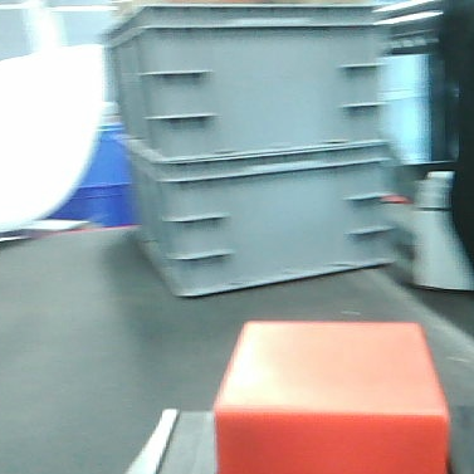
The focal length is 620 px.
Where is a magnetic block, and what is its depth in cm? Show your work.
Location: (331, 454)
Opposite edges: (216, 460), (448, 460)
Apparent size = 448 − 216 = 232 px
Real size ≈ 3.2 cm
Depth = focal length × real size / apparent size = 620 × 3.2 / 232 = 8.6 cm
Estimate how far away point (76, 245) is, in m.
1.370
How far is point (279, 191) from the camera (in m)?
1.020
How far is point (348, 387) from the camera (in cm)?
9.0
